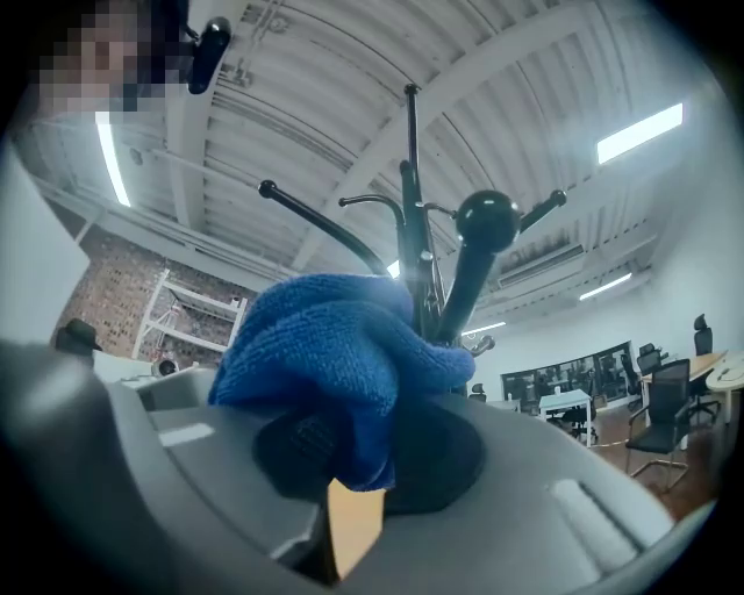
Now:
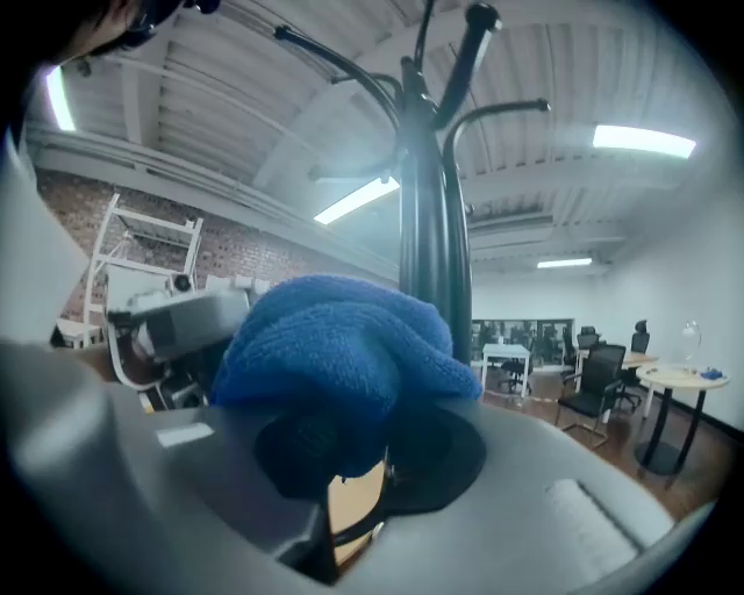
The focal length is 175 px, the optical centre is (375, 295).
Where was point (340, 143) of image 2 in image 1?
[364, 224]
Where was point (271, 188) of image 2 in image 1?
[309, 268]
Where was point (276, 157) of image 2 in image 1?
[310, 243]
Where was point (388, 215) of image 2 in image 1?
hidden
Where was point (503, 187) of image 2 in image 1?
[526, 232]
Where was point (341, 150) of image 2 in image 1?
[366, 230]
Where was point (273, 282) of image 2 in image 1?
hidden
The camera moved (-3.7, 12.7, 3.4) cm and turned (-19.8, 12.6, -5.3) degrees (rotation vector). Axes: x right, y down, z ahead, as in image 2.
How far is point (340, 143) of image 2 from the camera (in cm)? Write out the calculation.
Match in image 1: (364, 224)
Lens distortion: too large to triangulate
Depth ≈ 151.3 cm
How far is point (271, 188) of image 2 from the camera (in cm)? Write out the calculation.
Match in image 1: (309, 268)
Lens distortion: too large to triangulate
Depth ≈ 210.6 cm
